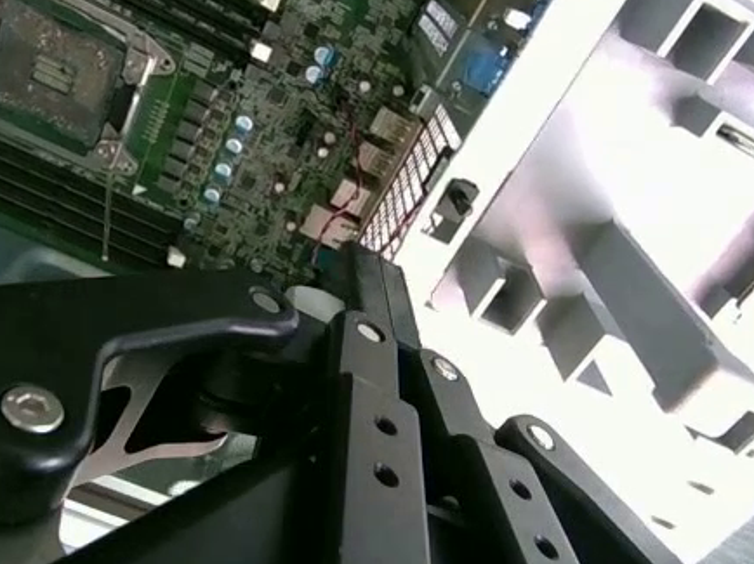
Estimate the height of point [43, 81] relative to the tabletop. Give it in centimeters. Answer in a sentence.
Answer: Its height is 1.6 cm.
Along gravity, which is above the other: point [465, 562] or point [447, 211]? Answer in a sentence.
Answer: Point [465, 562] is higher.
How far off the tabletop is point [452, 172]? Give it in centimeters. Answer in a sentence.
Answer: Its height is 16.3 cm.
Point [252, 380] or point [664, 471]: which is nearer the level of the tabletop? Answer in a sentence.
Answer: Point [664, 471] is lower.
